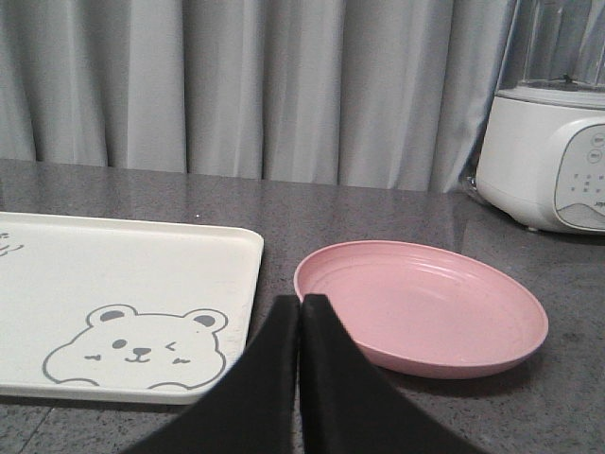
The z-distance from the camera to the pink plate at (426, 304) is 40.7 cm.
In camera coordinates, the point at (53, 170) has a depth of 74.7 cm.
As far as I can tell, the point at (244, 253) is 48.3 cm from the camera.
The straight-line distance between the point at (310, 288) and the pink plate at (426, 304) is 10.2 cm.
As far as I can tell, the point at (409, 383) is 31.4 cm from the camera.
The distance of the point at (394, 427) from the point at (53, 170) is about 79.9 cm.
